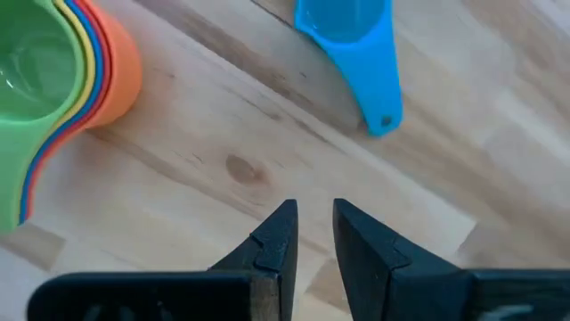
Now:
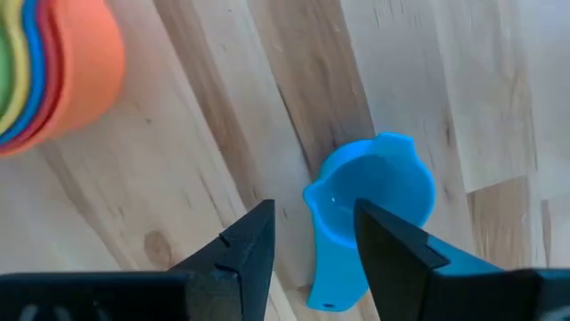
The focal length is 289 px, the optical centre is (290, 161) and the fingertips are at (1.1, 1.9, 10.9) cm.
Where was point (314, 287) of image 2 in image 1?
[367, 117]
